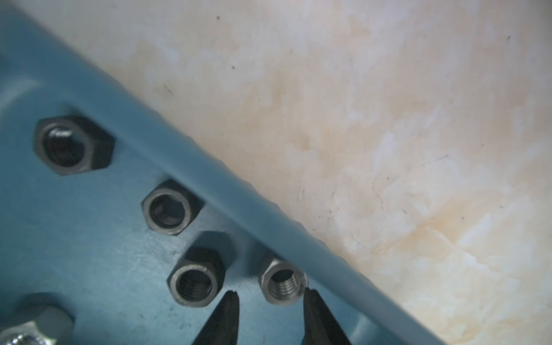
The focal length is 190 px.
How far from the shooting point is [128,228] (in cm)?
9.8

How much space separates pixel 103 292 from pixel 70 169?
0.217 ft

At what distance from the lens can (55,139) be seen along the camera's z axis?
80mm

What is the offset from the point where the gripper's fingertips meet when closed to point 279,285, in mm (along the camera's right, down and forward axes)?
(3, 1, 9)

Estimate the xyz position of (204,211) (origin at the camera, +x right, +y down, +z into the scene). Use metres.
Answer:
(-0.035, 0.014, 0.100)

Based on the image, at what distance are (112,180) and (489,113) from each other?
19.6 cm

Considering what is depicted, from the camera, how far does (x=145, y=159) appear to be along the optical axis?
0.091m

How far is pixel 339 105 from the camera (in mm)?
95

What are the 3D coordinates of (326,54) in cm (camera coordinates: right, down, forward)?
(2.5, -5.5, 8.9)

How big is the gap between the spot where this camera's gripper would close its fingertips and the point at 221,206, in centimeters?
4.8

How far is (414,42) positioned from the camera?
0.301ft

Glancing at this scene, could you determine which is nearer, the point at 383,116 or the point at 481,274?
the point at 383,116

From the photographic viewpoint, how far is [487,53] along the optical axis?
9.6 centimetres

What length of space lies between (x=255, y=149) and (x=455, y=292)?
161 mm

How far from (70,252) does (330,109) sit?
0.148 m

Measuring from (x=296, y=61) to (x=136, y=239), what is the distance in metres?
0.114

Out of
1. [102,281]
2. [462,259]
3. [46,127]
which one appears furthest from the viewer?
[462,259]

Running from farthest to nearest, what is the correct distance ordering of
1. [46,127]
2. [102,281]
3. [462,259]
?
[462,259] > [102,281] > [46,127]

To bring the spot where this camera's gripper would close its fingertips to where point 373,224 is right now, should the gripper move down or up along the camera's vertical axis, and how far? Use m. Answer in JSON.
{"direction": "up", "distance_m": 0.028}

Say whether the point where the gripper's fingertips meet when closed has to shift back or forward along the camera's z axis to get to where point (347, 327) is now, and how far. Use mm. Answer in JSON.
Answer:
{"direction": "forward", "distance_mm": 30}

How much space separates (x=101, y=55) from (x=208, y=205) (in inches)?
2.91

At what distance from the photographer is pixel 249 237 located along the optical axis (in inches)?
4.19

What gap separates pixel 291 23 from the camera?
0.278 ft

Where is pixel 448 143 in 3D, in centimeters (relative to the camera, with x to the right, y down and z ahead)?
(9.6, -2.0, 10.5)

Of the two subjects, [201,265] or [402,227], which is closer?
[201,265]

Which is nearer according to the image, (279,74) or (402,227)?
(279,74)

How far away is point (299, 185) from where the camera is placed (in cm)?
10.2
